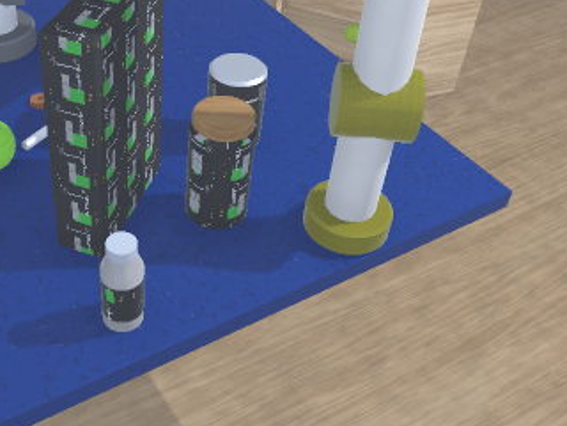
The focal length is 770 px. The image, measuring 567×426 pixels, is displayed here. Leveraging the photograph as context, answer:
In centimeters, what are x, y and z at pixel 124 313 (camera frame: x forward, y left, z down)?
(74.8, 15.6, 9.8)

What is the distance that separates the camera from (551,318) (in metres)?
1.747

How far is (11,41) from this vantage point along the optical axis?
1.072 meters

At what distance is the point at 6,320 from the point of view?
2.484 feet

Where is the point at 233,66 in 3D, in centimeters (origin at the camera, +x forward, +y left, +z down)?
(94.8, 6.3, -18.3)

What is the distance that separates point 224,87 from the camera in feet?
3.049

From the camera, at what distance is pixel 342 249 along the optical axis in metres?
0.878

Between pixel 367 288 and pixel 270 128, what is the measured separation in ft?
2.546

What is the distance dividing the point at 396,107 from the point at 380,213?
0.539 feet

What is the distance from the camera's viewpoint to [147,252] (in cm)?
85.0

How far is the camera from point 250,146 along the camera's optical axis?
0.822 m

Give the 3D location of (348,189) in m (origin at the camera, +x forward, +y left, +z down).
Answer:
(0.847, -0.069, -0.027)

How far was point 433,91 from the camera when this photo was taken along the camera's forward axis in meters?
2.334

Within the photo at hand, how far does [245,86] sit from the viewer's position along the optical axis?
36.45 inches
